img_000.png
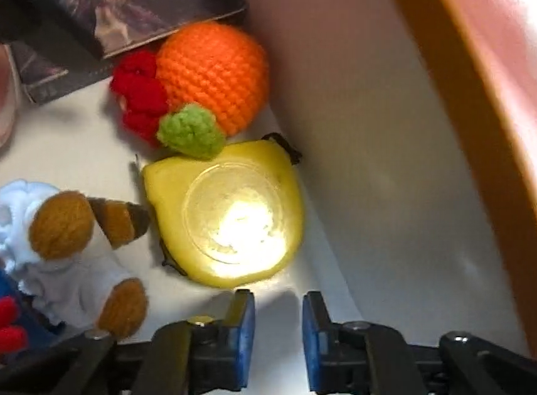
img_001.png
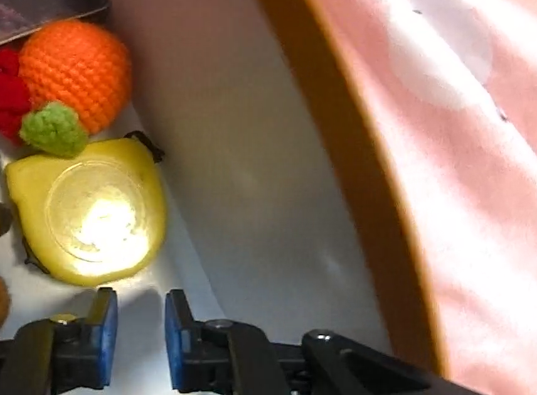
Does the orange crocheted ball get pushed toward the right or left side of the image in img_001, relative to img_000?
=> Left
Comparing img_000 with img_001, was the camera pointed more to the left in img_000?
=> Yes
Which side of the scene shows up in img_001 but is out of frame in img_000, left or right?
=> Right
